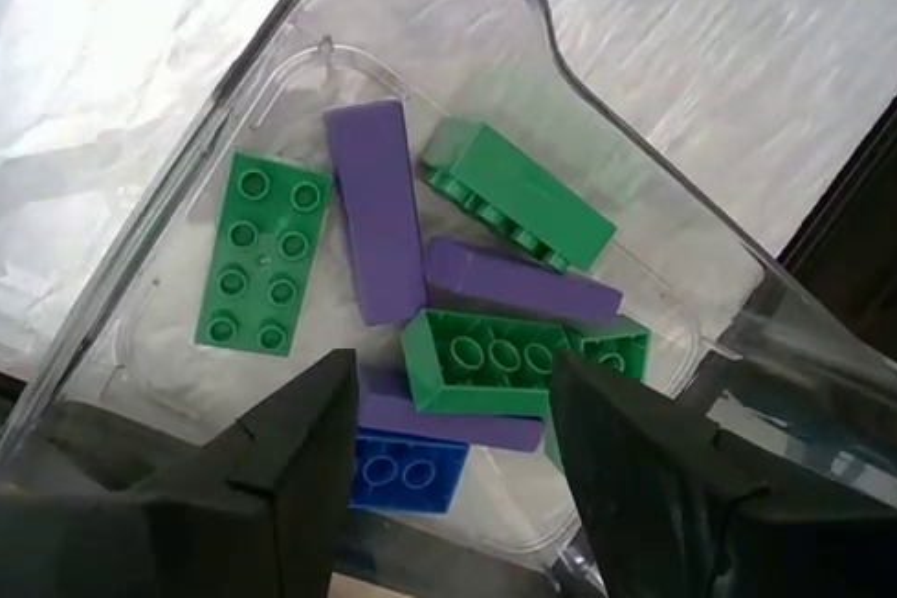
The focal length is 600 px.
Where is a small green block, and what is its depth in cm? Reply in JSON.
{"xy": [276, 202], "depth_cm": 18.7}
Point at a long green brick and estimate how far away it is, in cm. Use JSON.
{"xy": [483, 175], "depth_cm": 18.6}
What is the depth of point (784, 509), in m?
0.053
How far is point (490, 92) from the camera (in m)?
0.217
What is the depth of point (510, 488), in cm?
27.5
